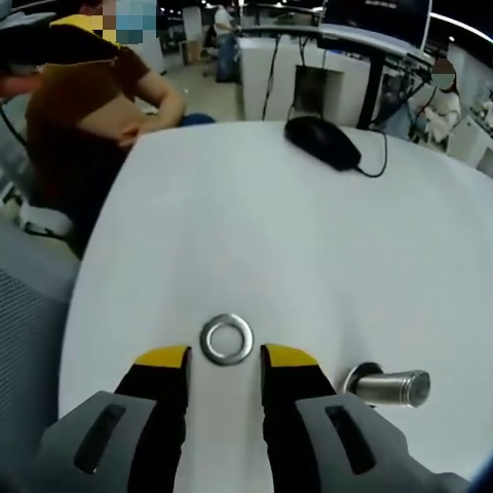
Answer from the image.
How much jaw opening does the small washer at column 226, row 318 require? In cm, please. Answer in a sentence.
Edge to edge, the small washer at column 226, row 318 spans 3.5cm.
